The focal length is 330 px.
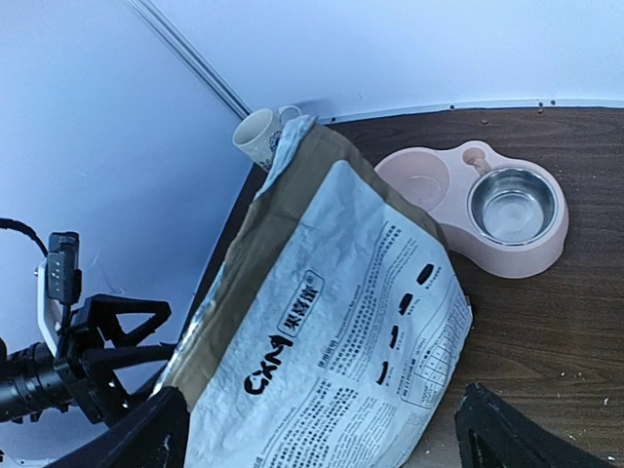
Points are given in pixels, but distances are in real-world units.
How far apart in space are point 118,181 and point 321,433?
57.9 centimetres

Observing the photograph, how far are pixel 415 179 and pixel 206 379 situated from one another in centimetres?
43.8

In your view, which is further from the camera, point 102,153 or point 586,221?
point 102,153

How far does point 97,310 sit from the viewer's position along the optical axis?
0.262 meters

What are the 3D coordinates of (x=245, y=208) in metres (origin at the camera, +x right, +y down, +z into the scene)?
(-0.157, -0.052, 0.716)

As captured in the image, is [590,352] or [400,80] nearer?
[590,352]

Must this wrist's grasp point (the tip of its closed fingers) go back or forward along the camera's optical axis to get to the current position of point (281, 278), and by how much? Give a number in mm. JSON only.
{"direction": "forward", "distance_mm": 99}

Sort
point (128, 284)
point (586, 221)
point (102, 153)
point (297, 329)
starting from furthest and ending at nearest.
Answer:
point (128, 284), point (102, 153), point (586, 221), point (297, 329)

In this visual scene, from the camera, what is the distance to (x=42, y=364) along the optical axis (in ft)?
0.619

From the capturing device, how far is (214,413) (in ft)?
0.544

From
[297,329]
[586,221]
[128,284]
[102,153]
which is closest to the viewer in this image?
[297,329]

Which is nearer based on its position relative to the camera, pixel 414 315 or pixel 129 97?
pixel 414 315

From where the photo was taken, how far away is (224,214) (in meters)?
0.769

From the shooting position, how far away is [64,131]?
0.456 m

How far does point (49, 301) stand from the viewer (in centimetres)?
19.9

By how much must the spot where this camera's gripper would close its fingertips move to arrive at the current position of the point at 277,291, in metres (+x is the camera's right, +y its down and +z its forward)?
(-0.025, -0.020, 0.097)

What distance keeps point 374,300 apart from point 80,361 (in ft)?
0.746

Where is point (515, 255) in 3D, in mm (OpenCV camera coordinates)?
(233, 28, 341)

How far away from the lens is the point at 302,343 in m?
0.194

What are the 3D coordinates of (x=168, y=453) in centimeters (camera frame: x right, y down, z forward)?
(-4.6, 6.8, 7.9)

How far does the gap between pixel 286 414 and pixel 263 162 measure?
495 millimetres

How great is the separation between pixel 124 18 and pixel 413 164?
2.141 ft

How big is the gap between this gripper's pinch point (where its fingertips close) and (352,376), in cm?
12.8

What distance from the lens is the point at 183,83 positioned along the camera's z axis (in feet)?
2.156

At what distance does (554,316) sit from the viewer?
31.7 centimetres

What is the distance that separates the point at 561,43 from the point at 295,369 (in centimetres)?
57.9

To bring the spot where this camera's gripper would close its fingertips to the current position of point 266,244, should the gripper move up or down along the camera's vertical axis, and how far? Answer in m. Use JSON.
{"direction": "up", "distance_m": 0.048}
